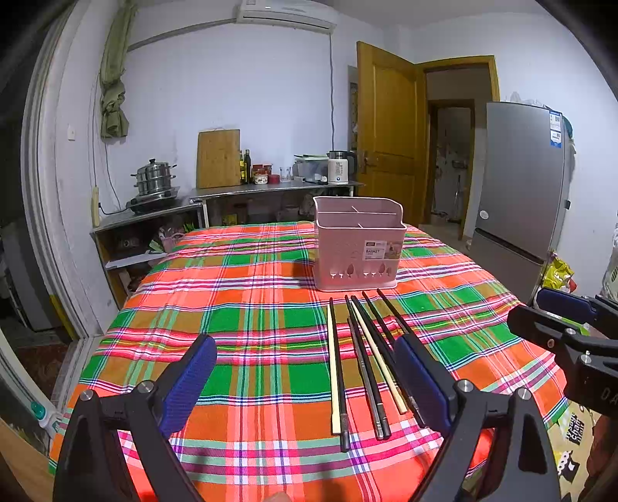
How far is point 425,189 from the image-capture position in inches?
80.60

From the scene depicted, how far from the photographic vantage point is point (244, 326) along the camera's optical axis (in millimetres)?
312

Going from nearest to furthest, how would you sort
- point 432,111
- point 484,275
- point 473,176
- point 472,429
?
point 472,429 < point 484,275 < point 473,176 < point 432,111

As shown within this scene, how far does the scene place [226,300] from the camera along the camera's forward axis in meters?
0.36

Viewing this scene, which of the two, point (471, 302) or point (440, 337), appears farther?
point (471, 302)

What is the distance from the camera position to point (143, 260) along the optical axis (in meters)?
1.20

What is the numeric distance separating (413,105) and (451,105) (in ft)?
5.03

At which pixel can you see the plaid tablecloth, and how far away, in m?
[247, 321], 0.321 m

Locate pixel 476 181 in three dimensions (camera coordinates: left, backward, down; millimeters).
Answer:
(-2206, -2329, -1149)

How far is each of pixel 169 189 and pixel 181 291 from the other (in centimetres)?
121.6

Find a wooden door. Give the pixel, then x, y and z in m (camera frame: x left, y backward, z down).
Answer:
(390, 131), at (-0.696, -1.630, -1.140)

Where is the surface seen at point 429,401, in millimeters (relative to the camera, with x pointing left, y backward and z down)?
(-46, -70, 49)

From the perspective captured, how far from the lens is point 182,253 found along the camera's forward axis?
1.717ft

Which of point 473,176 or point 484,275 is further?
point 473,176

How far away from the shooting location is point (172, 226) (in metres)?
1.27

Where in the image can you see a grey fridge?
(521, 193)

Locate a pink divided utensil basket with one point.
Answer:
(357,243)

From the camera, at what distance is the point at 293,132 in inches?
66.26

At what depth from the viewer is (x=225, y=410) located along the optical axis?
19.3cm

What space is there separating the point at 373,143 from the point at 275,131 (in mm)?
772

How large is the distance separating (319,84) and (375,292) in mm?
1985
